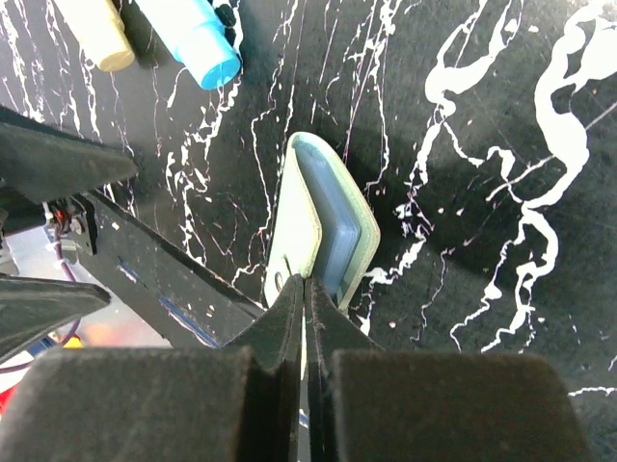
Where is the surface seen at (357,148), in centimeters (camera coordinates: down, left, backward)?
(-4.2, -2.3, -18.3)

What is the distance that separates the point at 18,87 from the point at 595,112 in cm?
50.4

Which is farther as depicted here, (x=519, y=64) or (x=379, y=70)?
(x=379, y=70)

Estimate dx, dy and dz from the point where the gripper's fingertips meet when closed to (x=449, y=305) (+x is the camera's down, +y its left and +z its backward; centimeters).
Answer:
(1.5, -7.0, -3.5)

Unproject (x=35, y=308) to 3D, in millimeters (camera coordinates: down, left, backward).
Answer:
(30, 112, -153)

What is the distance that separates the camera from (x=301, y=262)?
0.140 meters

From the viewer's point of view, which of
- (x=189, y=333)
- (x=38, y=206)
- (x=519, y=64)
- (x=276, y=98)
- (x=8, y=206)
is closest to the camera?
(x=519, y=64)

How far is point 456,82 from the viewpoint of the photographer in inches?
5.77

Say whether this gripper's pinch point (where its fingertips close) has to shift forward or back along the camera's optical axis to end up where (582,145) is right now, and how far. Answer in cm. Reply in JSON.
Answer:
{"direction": "back", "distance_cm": 1.9}

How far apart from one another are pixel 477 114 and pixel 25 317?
0.202m

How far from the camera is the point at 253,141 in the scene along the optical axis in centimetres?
22.3

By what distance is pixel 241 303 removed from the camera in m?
0.299

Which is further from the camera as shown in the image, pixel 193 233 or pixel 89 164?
pixel 193 233

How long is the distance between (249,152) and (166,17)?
0.080 m

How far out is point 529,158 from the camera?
0.462 feet

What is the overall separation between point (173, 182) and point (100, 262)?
0.218m

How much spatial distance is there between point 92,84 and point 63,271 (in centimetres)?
33.9

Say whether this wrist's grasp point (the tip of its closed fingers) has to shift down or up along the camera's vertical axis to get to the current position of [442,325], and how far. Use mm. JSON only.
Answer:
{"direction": "down", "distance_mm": 26}

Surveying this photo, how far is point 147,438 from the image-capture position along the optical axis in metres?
0.029

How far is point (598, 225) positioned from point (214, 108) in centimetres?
20.4

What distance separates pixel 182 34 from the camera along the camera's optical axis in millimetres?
187

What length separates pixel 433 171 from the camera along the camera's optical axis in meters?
0.165

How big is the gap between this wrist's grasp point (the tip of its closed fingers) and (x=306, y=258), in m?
0.017

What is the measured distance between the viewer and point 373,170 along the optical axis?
0.599 feet

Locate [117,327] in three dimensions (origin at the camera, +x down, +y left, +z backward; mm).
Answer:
(121, 249, -487)

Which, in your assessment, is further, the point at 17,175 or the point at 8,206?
the point at 8,206

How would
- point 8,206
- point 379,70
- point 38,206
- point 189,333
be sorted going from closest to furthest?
point 379,70, point 189,333, point 8,206, point 38,206
